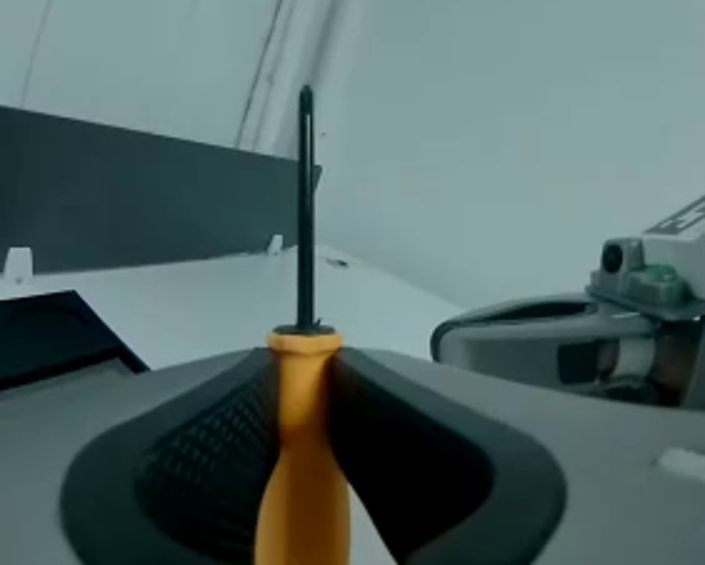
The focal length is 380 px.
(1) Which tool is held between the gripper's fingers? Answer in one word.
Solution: Screwdriver
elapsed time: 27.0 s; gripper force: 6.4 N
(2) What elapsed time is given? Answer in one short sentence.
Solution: The elapsed time is 27.0 s.
(3) distance from camera to pixel column 433, row 106 in cm?
Solution: 95.5 cm.
(4) Depth ordering question: pixel column 71, row 26 in front of pixel column 416, row 118 relative to the camera?
Solution: Yes.
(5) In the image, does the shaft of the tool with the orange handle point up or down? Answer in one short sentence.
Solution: The shaft points up in the image.
(6) Estimate the distance from the camera to the screwdriver at pixel column 301, row 488. [cm]
Solution: 12.3 cm.
(7) What's the camera depth reading for pixel column 366, row 33 in cm?
Solution: 97.3 cm.
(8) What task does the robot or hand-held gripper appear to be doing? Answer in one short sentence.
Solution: It appears to be picking up or moving a screwdriver.
